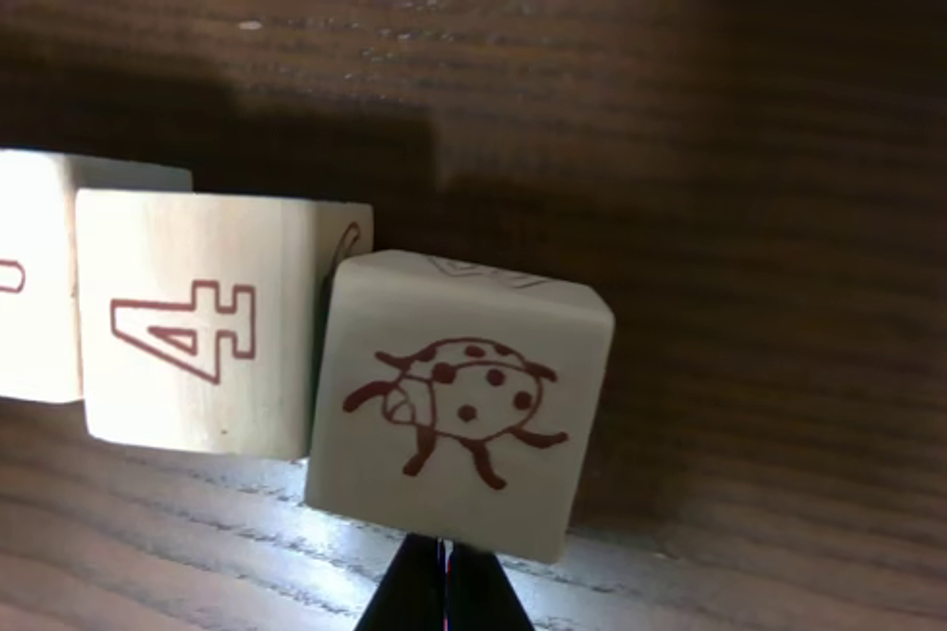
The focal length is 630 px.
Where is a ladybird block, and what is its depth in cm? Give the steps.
Location: (459, 403)
Opposite edges: (320, 375), (590, 429)
Span in the image = sqrt((590 - 320)^2 + (429 - 375)^2) = 275 px
Real span: about 3.0 cm
Distance = focal length * real span / span in the image = 630 * 3.0 / 275 = 6.9 cm
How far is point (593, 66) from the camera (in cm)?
8.8
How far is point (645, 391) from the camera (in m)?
0.10
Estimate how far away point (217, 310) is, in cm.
7.0
